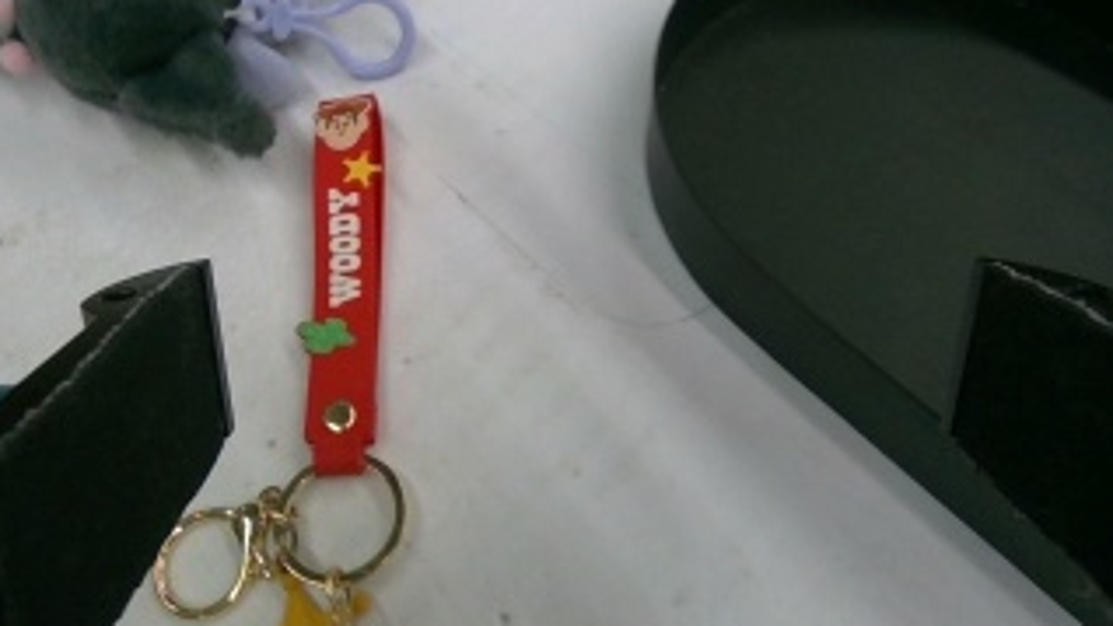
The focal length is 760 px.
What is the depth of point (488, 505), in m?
0.175
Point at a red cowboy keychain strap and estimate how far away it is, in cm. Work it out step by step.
Pixel: (341, 333)
Edge pixels: (318, 284), (381, 286)
Size in pixels = sqrt((381 - 318)**2 + (286 - 284)**2) = 63 px
Actual size ~ 1.6 cm
Distance = focal length * actual size / size in pixels = 760 * 1.6 / 63 = 19.3 cm
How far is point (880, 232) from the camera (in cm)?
20.3
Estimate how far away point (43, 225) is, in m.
0.223
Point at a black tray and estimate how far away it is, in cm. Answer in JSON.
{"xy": [950, 131], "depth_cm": 21.8}
